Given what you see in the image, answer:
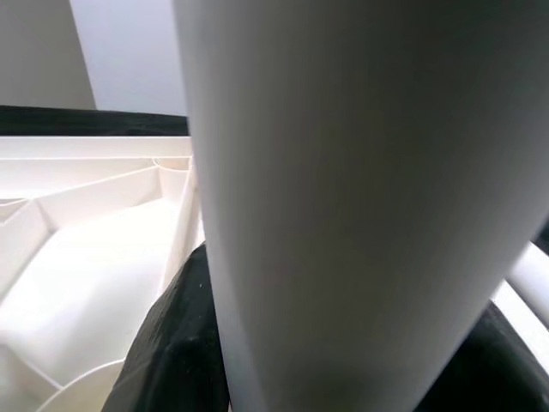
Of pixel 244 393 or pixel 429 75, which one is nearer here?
pixel 429 75

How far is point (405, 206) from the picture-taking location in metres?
0.05

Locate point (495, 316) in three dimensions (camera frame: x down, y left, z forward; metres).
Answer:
(0.021, -0.041, 0.065)

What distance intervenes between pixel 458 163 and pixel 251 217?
0.03m

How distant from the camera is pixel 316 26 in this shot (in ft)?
0.13

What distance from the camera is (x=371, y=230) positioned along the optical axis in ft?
0.16

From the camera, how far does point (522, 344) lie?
0.06m

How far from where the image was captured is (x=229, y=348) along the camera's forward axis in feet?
0.20

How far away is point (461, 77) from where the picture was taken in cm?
4.1

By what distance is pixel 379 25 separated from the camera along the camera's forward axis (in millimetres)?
38

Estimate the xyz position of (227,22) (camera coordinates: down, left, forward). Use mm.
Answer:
(-23, 6, 45)

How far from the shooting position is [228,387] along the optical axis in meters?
0.06

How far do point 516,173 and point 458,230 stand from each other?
1.0cm

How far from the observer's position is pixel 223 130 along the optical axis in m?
0.05

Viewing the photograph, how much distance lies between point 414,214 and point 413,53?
21mm

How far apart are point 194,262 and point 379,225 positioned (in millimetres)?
40

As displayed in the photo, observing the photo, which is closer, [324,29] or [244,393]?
[324,29]

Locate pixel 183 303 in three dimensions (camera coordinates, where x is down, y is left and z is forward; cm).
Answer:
(1.8, 1.6, 6.2)
